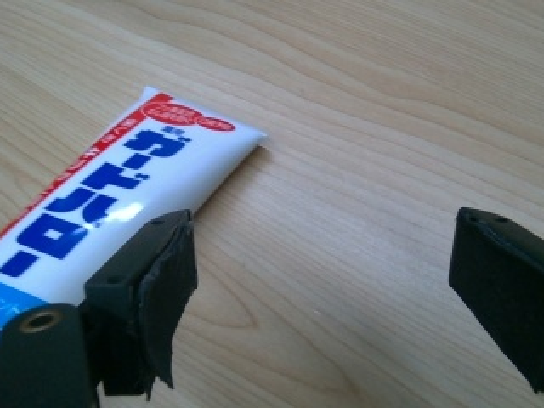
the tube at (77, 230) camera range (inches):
4.6
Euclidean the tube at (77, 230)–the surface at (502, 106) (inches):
7.3
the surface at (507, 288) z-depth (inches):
2.9
